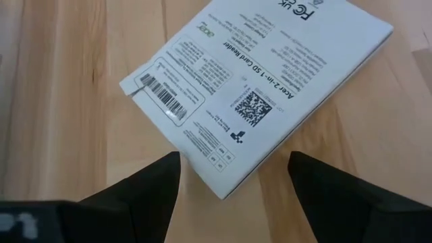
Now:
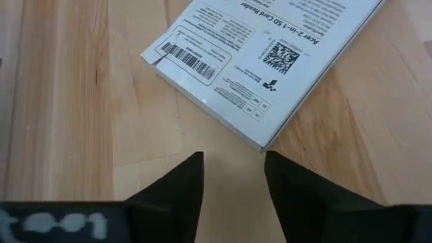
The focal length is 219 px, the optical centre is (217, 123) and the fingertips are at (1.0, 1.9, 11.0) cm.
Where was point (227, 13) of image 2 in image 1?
[208, 52]
